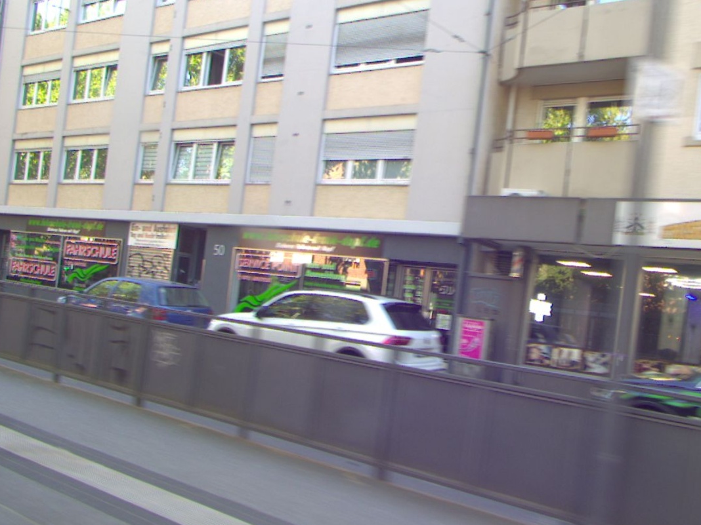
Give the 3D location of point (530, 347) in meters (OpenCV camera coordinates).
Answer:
(3.80, 1.72, 13.24)

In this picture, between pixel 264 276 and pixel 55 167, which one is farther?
pixel 55 167

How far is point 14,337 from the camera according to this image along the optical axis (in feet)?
25.6

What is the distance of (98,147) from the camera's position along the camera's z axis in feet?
77.4

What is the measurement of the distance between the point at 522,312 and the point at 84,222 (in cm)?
1675

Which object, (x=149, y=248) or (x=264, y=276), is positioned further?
(x=149, y=248)

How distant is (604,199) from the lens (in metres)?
12.3

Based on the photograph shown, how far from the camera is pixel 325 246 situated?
17078 millimetres

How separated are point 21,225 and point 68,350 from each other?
842 inches

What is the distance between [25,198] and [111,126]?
569cm

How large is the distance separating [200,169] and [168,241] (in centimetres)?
241

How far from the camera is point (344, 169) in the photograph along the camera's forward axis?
17238mm

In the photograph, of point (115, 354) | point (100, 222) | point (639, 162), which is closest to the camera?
point (639, 162)

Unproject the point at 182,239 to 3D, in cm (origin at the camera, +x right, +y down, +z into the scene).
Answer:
(-517, -65, 2088)

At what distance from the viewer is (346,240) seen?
54.4 ft

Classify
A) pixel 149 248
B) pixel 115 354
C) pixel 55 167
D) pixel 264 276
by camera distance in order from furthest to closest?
pixel 55 167 → pixel 149 248 → pixel 264 276 → pixel 115 354

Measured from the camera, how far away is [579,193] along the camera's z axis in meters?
12.6

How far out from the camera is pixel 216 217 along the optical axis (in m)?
19.3

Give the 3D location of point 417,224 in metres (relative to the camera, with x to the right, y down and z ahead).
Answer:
(1.57, -0.84, 15.16)

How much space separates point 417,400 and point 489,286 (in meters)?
9.86

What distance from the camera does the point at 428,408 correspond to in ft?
14.6

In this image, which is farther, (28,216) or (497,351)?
(28,216)

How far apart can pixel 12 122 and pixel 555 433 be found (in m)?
28.0
